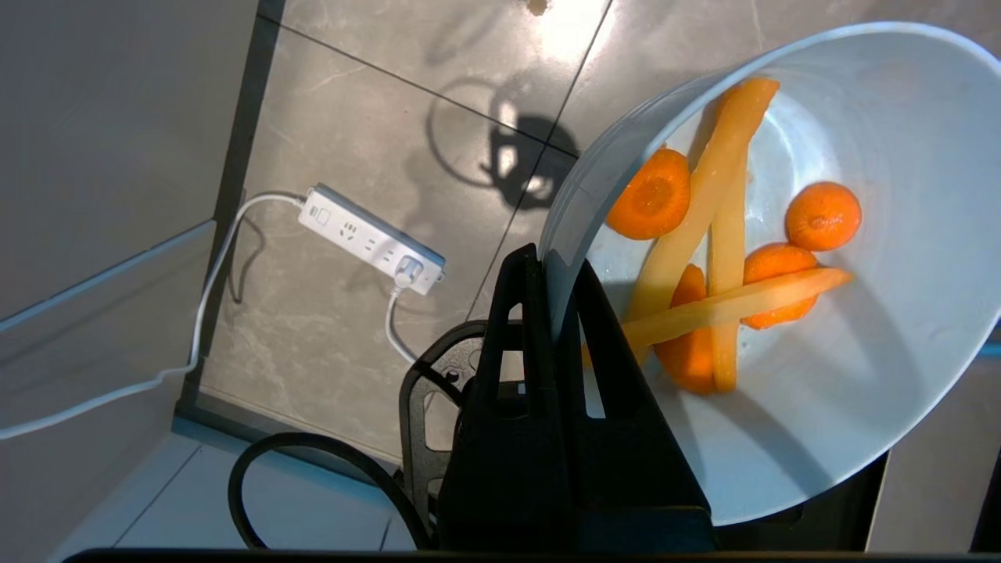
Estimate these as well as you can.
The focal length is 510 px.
Longest visible extent of the power strip?
8.5 inches
Find the depth of the power strip.
27.9 inches
How much is the width of the power strip?
2.5 inches
